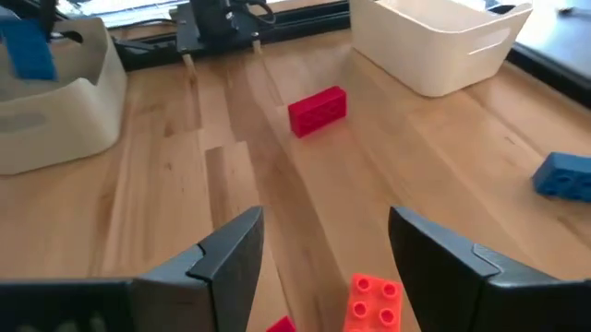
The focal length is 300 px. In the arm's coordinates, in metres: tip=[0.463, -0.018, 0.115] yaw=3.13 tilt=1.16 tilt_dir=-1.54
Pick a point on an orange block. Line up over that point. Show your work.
Orange block: pixel (374, 304)
Where the gripper would land: (335, 327)
Gap right in the image ≈ 0.024 m
Gap up in the image ≈ 0.006 m
Image right, in the arm's axes = (cos(yaw), sin(yaw)) = (cos(3.13), sin(3.13)) = (-1.000, 0.012)
Image up, in the arm's axes = (-sin(yaw), cos(yaw)) = (-0.012, -1.000)
Move = gap right × image right + gap up × image up = 0.024 × (-1.000, 0.012) + 0.006 × (-0.012, -1.000) = (-0.024, -0.006) m
New position = tip + move = (0.463, -0.018) + (-0.024, -0.006) = (0.439, -0.024) m
Length of the move = √((-0.024)² + (-0.006)²) = 0.025 m
Lined up before the move (within 0.02 m)? 0.025 ≥ 0.02, so no
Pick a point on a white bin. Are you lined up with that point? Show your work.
White bin: pixel (438, 41)
Where the gripper would land: (335, 327)
Gap right in the image ≈ 0.123 m
Gap up in the image ≈ 0.240 m
Image right, in the arm's axes = (cos(yaw), sin(yaw)) = (cos(3.13), sin(3.13)) = (-1.000, 0.012)
Image up, in the arm's axes = (-sin(yaw), cos(yaw)) = (-0.012, -1.000)
Move = gap right × image right + gap up × image up = 0.123 × (-1.000, 0.012) + 0.240 × (-0.012, -1.000) = (-0.126, -0.239) m
New position = tip + move = (0.463, -0.018) + (-0.126, -0.239) = (0.337, -0.257) m
Length of the move = √((-0.126)² + (-0.239)²) = 0.270 m
Lined up (within 0.02 m)? 0.270 ≥ 0.02, so no
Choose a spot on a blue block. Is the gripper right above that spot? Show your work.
Blue block: pixel (560, 178)
Where the gripper would land: (335, 327)
Gap right in the image ≈ 0.187 m
Gap up in the image ≈ 0.098 m
Image right, in the arm's axes = (cos(yaw), sin(yaw)) = (cos(3.13), sin(3.13)) = (-1.000, 0.012)
Image up, in the arm's axes = (-sin(yaw), cos(yaw)) = (-0.012, -1.000)
Move = gap right × image right + gap up × image up = 0.187 × (-1.000, 0.012) + 0.098 × (-0.012, -1.000) = (-0.188, -0.096) m
New position = tip + move = (0.463, -0.018) + (-0.188, -0.096) = (0.275, -0.114) m
Length of the move = √((-0.188)² + (-0.096)²) = 0.211 m
Lined up (within 0.02 m)? 0.211 ≥ 0.02, so no
